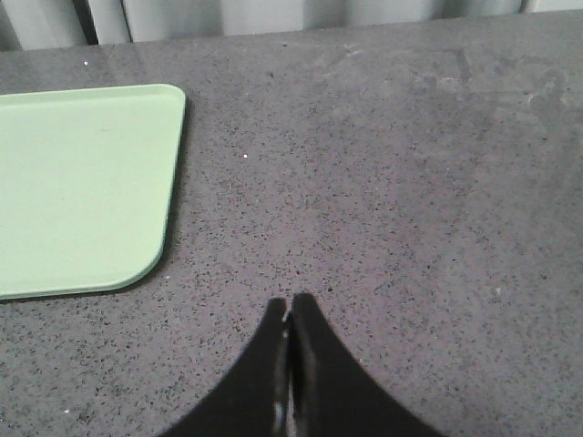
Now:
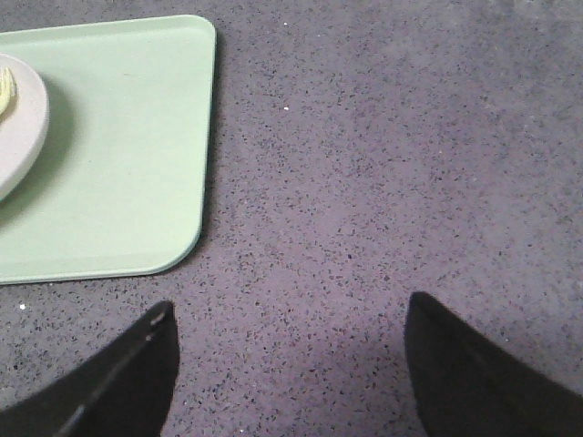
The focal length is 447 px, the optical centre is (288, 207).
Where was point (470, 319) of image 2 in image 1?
[403, 320]
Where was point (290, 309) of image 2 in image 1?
[241, 318]
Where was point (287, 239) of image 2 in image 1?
[242, 260]
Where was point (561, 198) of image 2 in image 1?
[479, 223]
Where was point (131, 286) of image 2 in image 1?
[92, 303]
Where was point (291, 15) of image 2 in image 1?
[252, 87]
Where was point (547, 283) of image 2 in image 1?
[469, 290]
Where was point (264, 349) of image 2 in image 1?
[216, 353]
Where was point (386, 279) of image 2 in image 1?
[330, 290]
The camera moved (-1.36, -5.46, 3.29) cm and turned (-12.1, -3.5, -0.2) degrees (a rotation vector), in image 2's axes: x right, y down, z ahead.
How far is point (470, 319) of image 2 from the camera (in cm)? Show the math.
Match in image 1: (403, 320)
Lens distortion: small
With the camera's turn undone = (403, 320) rotated by (12.1, 3.5, 0.2) degrees = (428, 225)
Parallax in y = 225 - 319 = -94 px
Pixels from centre = 225 - 207 = 18 px
Depth = (focal length * move down - pixels from centre * move ahead) / parallax = (447 * (-5.46) - 18 * 3.29) / (-94) = (-2440.62 - 59.22) / (-94) = -2499.84 / (-94) = 26.6 cm
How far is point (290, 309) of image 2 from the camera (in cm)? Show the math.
Match in image 1: (241, 318)
Lens distortion: small
With the camera's turn undone = (241, 318) rotated by (12.1, 3.5, 0.2) degrees = (269, 221)
Parallax in y = 221 - 309 = -88 px
Pixels from centre = 221 - 207 = 14 px
Depth = (focal length * move down - pixels from centre * move ahead) / parallax = (447 * (-5.46) - 14 * 3.29) / (-88) = (-2440.62 - 46.06) / (-88) = -2486.68 / (-88) = 28.3 cm
